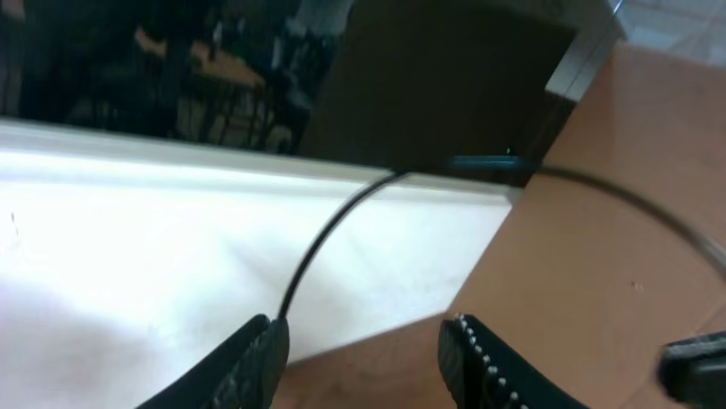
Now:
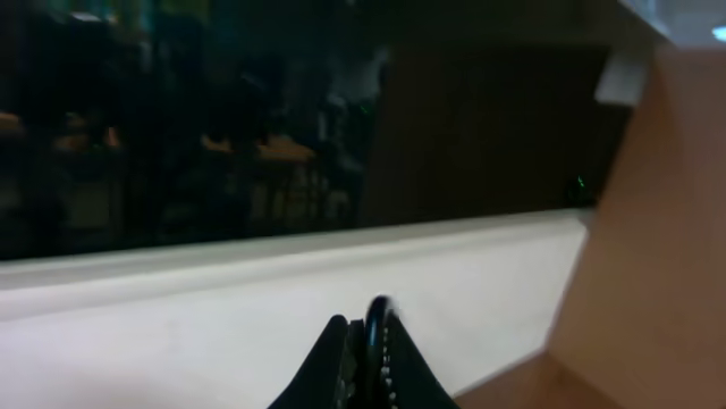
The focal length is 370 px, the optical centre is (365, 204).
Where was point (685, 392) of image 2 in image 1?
[556, 362]
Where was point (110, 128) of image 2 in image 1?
out of view
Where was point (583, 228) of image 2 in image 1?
[509, 205]
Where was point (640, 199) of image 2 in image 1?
[565, 186]
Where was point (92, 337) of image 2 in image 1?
out of view
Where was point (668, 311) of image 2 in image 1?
[561, 292]
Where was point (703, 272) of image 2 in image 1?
[599, 261]
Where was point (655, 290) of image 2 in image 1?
[555, 271]
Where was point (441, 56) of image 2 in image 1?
out of view
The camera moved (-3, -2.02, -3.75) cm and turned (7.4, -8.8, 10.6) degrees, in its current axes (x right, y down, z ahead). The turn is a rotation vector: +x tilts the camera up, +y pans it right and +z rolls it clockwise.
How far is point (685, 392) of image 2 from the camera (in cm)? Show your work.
In image 1: (556, 362)
Lens distortion: small
With the camera's turn undone = (556, 362) rotated by (-7.4, 8.8, -10.6) degrees = (688, 392)
Parallax in x = 688 - 685 = 3 px, too small to triangulate
Estimated depth ≈ 74.7 cm
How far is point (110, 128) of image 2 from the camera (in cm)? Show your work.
In image 1: out of view, so can't triangulate
Estimated depth ≈ 33.5 cm
